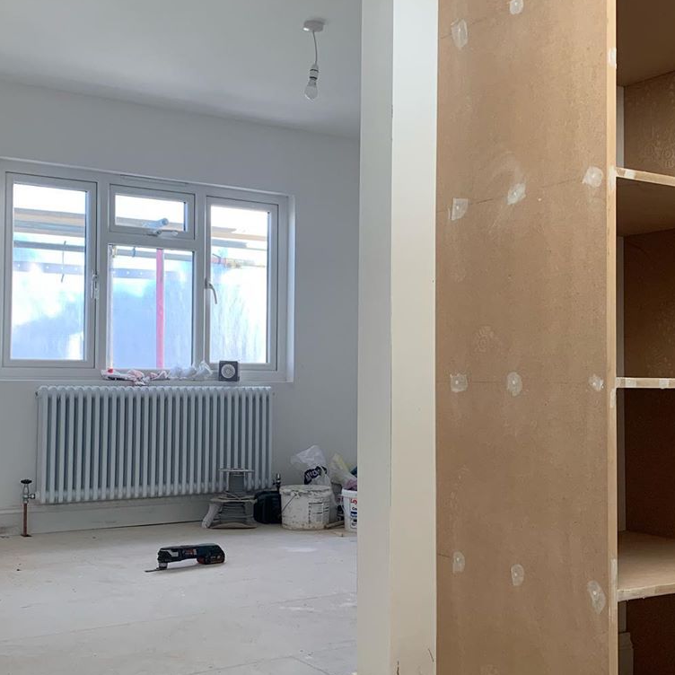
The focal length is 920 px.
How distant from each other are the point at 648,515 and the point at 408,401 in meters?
0.79

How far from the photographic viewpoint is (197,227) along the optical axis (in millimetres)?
5838

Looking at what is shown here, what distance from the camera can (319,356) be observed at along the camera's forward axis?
6.19m

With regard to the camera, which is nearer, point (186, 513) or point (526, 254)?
point (526, 254)

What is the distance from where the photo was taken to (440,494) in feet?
6.94

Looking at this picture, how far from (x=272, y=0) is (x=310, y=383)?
2772mm

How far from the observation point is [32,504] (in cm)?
512

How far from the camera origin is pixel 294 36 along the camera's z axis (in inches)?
174

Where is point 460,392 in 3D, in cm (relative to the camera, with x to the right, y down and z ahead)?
(27, 12, 207)

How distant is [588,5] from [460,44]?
0.39m

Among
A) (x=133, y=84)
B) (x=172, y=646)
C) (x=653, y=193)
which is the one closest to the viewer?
(x=653, y=193)

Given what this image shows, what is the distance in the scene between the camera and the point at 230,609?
3450 mm

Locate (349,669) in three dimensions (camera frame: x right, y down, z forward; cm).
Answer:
(4, 98, 273)

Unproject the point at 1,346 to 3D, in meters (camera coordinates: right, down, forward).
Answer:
(-1.91, 0.05, 5.22)

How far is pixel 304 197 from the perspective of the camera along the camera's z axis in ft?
20.3

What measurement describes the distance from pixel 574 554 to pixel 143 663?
1564 millimetres

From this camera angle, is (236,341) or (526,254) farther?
(236,341)

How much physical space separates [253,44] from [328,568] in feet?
8.40

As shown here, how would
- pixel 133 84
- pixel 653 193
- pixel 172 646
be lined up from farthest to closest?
pixel 133 84
pixel 172 646
pixel 653 193

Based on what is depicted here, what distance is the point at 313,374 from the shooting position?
6.16 m

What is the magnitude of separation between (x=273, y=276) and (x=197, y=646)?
3.51m

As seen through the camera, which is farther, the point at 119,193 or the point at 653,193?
the point at 119,193

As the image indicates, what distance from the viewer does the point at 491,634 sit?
195 cm
